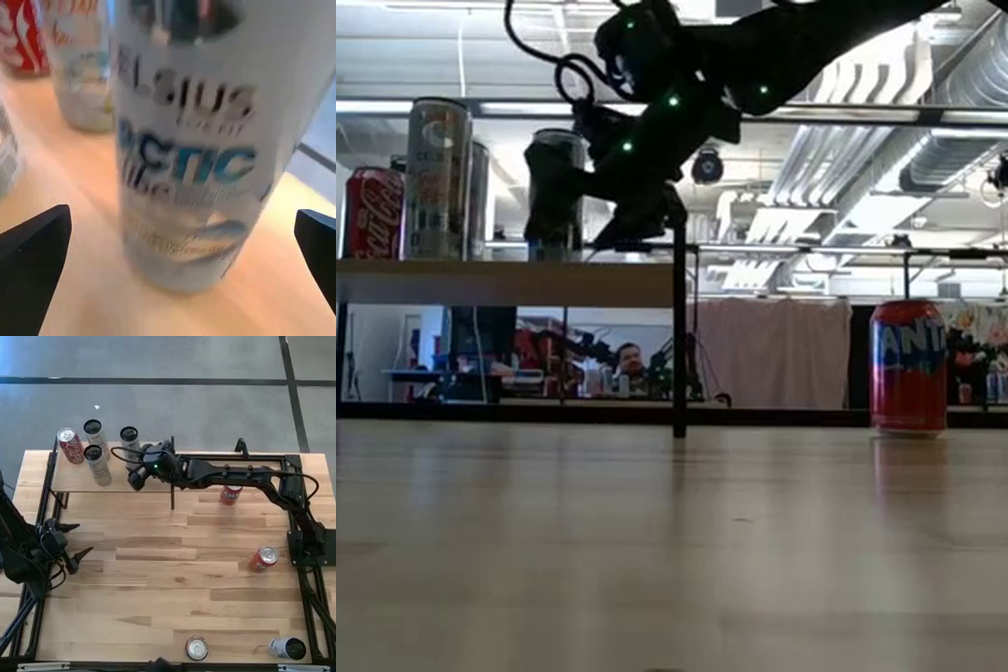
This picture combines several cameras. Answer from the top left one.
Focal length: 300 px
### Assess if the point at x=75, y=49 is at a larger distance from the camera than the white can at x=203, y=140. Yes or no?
Yes

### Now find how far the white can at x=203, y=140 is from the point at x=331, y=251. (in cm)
About 5.3 cm

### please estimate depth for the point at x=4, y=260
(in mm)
About 65 mm

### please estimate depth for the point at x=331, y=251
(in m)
About 0.090 m

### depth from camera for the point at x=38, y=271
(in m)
About 0.081 m

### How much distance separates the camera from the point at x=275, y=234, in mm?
About 157 mm

